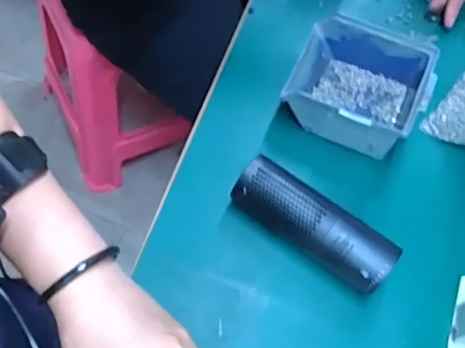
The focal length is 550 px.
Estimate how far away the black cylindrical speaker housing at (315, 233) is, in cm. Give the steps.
Edges: (239, 175), (386, 275)
Actual size ≈ 17.1 cm
Size in pixels = √((386 − 239)² + (275 − 175)²) = 178 px
Depth = focal length × actual size ÷ size in pixels = 550 × 17.1 ÷ 178 = 52.8 cm
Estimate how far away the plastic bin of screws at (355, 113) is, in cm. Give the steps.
Edges: (301, 53), (424, 108)
Actual size ≈ 14.5 cm
Size in pixels = √((424 − 301)² + (108 − 53)²) = 135 px
Depth = focal length × actual size ÷ size in pixels = 550 × 14.5 ÷ 135 = 59.1 cm
